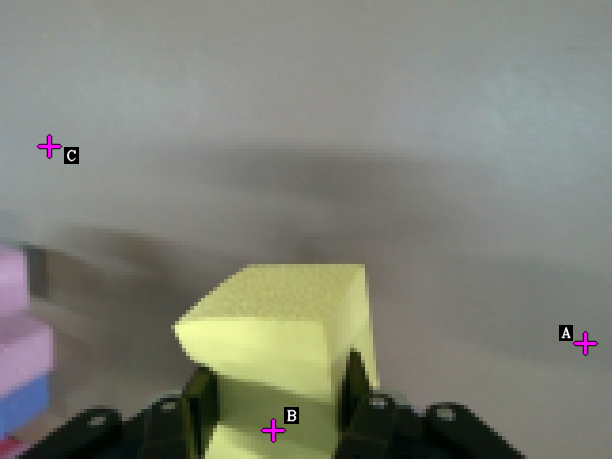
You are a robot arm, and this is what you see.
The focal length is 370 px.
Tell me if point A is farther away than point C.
no
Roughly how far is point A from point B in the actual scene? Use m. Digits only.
0.260
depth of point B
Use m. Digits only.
0.127
